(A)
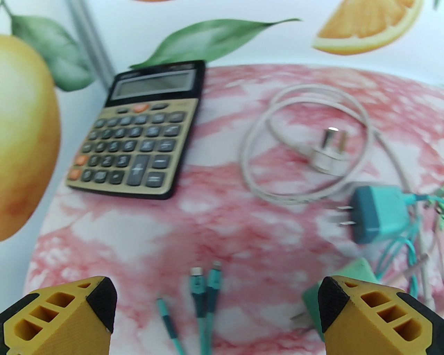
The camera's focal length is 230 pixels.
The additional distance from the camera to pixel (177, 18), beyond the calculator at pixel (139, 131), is 3 inches.
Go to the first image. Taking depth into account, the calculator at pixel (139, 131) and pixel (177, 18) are 9 inches apart.
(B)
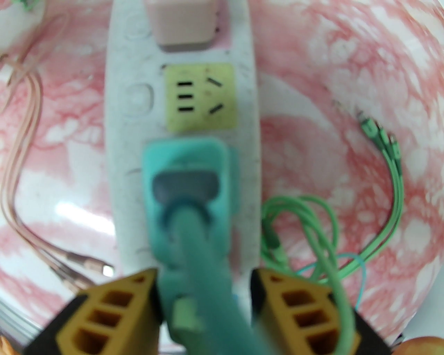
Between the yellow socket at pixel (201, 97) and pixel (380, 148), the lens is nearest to the yellow socket at pixel (201, 97).
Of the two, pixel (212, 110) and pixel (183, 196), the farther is pixel (212, 110).
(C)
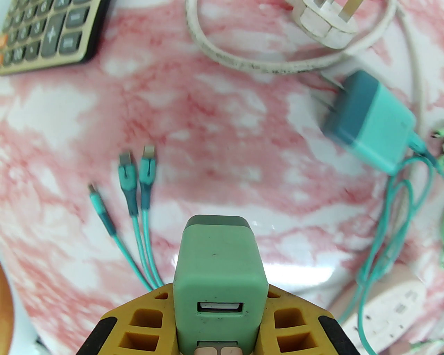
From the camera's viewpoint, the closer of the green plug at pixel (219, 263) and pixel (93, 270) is the green plug at pixel (219, 263).
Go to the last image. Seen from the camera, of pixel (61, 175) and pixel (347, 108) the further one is pixel (61, 175).
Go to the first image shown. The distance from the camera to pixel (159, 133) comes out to 9 inches.
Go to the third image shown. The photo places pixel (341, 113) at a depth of 4 inches.
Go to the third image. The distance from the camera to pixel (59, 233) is 6 inches.
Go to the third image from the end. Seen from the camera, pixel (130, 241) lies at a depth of 7 inches.
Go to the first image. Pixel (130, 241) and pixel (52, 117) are 10 inches apart.
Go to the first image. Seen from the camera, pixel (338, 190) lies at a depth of 7 inches.
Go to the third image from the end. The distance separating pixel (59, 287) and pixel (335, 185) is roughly 8 inches.
